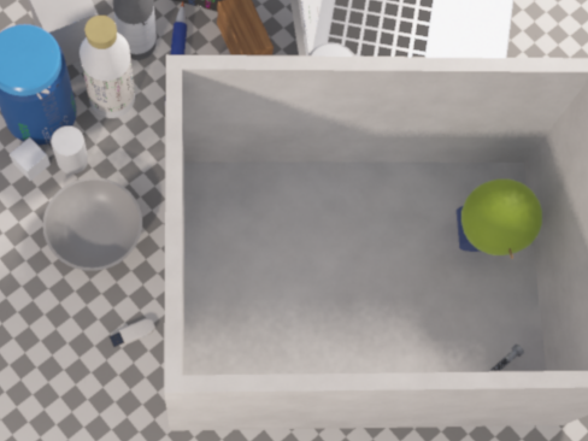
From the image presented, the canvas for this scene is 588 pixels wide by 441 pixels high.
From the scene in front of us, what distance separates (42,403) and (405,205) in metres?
0.431

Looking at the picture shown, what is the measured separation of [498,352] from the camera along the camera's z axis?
1.104 meters

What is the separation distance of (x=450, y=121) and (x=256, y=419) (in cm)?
35.1

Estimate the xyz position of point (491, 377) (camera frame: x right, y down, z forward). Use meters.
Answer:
(0.161, 0.128, 0.871)

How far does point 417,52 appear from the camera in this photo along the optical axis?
3.935 feet

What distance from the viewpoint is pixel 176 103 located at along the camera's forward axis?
3.036 feet

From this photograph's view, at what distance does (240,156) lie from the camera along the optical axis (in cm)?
113.1

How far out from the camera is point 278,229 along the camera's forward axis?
3.693 ft

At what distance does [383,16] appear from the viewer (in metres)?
1.211

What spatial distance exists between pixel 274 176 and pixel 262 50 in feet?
0.446

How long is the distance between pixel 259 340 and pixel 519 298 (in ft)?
0.913

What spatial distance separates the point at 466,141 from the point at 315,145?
0.519 ft

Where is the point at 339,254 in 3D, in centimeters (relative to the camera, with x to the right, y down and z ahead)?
(4.8, 3.6, 112.2)

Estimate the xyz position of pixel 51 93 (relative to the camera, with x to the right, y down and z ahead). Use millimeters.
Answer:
(-238, -125, 1035)

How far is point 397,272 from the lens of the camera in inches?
44.16

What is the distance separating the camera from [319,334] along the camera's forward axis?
109.3 centimetres

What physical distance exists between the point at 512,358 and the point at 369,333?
5.83 inches

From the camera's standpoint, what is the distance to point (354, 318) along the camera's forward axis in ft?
3.613
